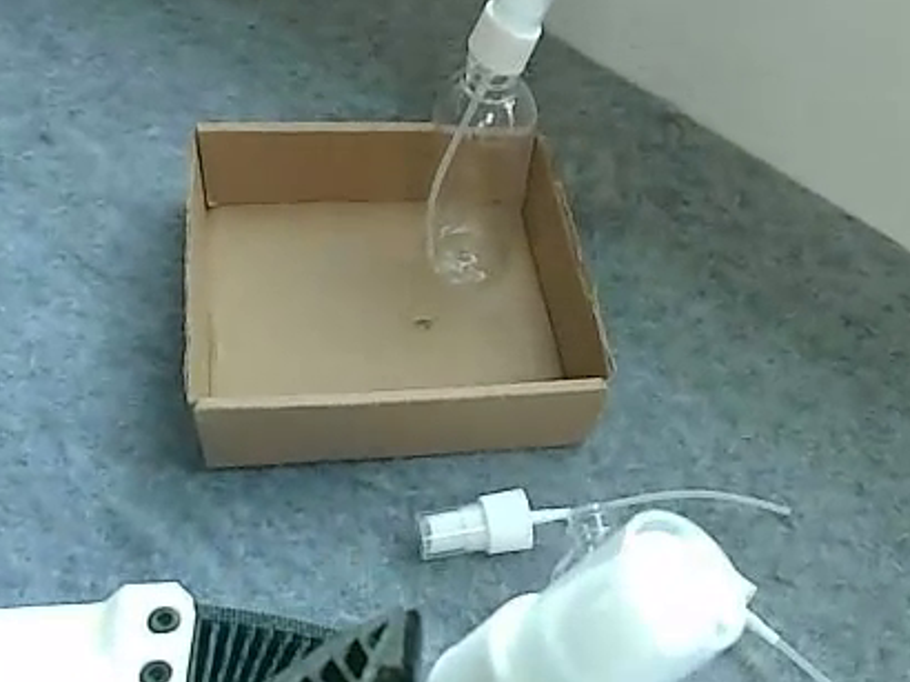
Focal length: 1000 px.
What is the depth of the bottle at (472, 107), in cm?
40.0
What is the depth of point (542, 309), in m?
0.448
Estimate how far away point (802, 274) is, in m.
0.487
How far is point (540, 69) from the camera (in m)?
0.553
